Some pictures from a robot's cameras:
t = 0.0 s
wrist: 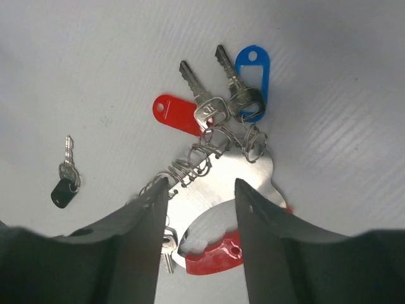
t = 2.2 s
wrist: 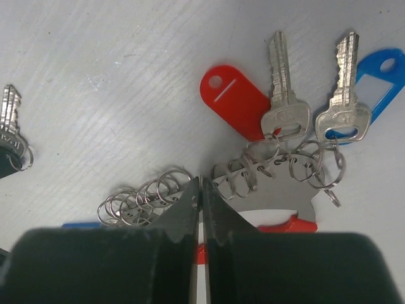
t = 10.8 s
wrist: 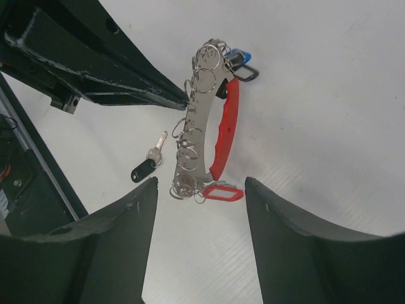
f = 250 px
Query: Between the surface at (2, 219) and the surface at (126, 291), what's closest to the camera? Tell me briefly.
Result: Should be the surface at (126, 291).
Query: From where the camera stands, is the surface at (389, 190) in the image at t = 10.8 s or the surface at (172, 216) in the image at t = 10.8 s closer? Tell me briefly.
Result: Going with the surface at (389, 190) in the image at t = 10.8 s.
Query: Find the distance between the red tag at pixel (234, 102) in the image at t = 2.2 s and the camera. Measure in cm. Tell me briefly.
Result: Close to 12.0 cm.
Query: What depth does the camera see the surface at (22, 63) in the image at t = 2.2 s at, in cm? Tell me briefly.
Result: That's 12.1 cm.
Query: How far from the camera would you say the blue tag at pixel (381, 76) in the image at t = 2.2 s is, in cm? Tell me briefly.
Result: That's 10.7 cm.
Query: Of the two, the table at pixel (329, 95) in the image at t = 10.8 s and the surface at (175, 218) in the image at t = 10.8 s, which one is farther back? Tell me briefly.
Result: The surface at (175, 218) in the image at t = 10.8 s is more distant.
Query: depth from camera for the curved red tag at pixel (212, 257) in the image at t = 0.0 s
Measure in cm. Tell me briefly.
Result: Roughly 22.0 cm from the viewpoint.
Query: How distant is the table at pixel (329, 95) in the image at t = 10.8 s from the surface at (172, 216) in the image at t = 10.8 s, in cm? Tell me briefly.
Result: Approximately 25.3 cm.
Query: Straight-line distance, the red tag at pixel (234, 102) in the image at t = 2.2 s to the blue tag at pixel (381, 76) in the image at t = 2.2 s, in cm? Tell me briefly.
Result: Somewhere around 6.5 cm.
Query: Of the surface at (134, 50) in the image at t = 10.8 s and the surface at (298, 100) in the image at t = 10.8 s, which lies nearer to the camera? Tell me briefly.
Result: Going with the surface at (134, 50) in the image at t = 10.8 s.
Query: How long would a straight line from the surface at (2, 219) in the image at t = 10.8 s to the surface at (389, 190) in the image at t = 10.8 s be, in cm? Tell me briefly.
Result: That's roughly 63.8 cm.
